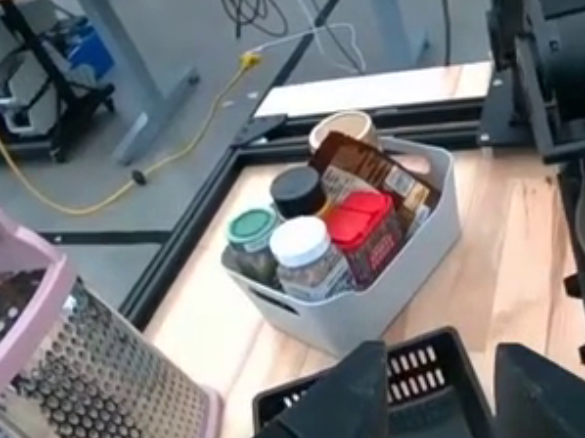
Need the farther of the surface at <0, 139> and the surface at <560, 133> from the camera.
surface at <0, 139>
Let me know the depth of the surface at <290, 36>. I need it in millimeters. Just the number.
3313
What is the Euclidean distance between the surface at <30, 294> and the surface at <0, 139>, in millimeters? Just the number.
2936
Please compute the straight-line distance between the surface at <159, 167> and the surface at <400, 417>. I need it in millimeters. Just the number.
2390
From the camera's point of view, is the surface at <550, 206> more than 1000 mm away? (yes/no)
No.
